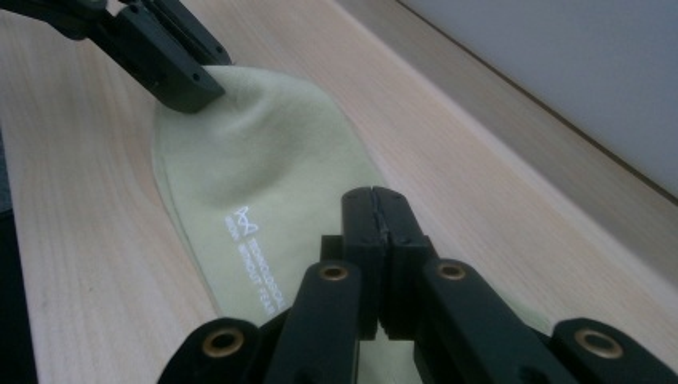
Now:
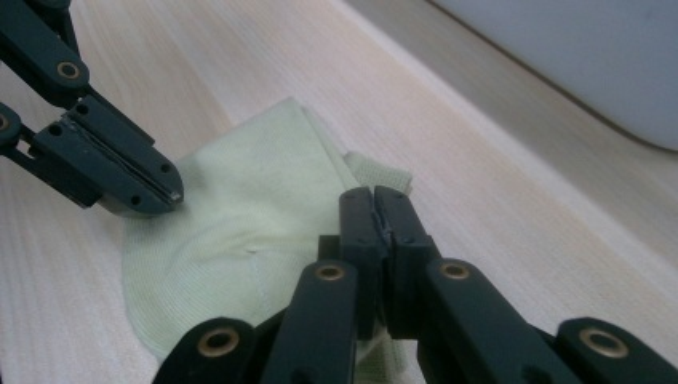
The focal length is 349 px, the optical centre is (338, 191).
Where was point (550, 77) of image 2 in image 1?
[656, 180]
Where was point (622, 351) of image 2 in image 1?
on the gripper
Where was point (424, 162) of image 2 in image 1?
[529, 266]
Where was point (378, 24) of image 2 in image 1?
[462, 104]
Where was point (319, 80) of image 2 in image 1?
[407, 162]
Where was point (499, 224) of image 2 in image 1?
hidden
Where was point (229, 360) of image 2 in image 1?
on the gripper
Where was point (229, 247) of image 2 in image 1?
hidden
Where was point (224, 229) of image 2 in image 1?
hidden
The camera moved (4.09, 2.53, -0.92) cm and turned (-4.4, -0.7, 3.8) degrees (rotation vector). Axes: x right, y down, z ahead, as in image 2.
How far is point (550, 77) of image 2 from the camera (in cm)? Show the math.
In image 1: (656, 180)
Lens distortion: small
Corrected for the turn = (656, 180) rotated by (4.4, 0.7, -3.8) degrees = (664, 131)
Parallax in x = 664 − 550 = 114 px
Pixels from centre = 664 − 338 = 326 px
Depth = (focal length × move right − pixels from centre × move ahead) ÷ parallax = (349 × 4.09 − 326 × (-0.92)) ÷ 114 = (1427.41 − (-299.92)) ÷ 114 = 1727.33 ÷ 114 = 15.2 cm
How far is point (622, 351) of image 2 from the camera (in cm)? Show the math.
In image 1: it moves with the camera, so can't triangulate
Depth by eye ≈ 5.1 cm
